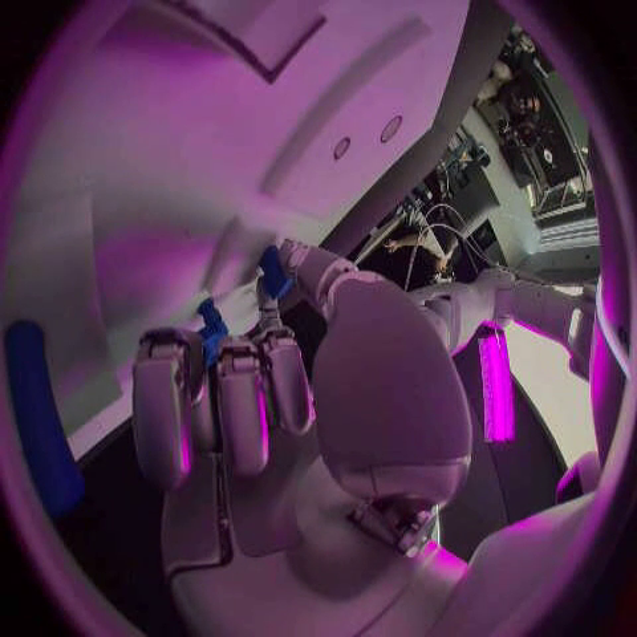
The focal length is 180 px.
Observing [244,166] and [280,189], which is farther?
[280,189]

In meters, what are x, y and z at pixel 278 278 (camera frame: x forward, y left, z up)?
(0.119, 0.024, 0.022)

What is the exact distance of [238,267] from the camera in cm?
11.4

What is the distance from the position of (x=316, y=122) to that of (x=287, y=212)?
0.06 m

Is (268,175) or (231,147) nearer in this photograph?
(231,147)

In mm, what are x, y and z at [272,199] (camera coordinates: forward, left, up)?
(91, 23, 54)

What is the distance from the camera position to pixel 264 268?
4.84 inches

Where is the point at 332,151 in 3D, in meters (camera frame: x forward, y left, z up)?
(0.083, -0.010, 0.074)

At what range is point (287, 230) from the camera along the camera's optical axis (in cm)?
13.1

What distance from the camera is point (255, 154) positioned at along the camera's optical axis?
2.37 inches

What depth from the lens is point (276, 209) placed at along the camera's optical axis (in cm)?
10.1

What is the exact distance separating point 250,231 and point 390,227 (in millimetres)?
1523

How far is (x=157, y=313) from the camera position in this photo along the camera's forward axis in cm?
7.9

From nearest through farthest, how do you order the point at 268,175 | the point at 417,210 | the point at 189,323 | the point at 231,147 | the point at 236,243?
1. the point at 231,147
2. the point at 268,175
3. the point at 236,243
4. the point at 189,323
5. the point at 417,210

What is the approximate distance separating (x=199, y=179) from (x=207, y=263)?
0.05 meters

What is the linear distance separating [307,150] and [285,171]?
0.01 metres

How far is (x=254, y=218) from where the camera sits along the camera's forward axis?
3.63 inches

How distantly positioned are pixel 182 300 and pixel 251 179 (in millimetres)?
72

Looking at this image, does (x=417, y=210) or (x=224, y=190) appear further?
(x=417, y=210)

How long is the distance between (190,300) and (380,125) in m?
0.15

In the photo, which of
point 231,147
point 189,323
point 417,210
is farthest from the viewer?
point 417,210

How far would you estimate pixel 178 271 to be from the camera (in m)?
0.07

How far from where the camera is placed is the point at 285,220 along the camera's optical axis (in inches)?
4.69
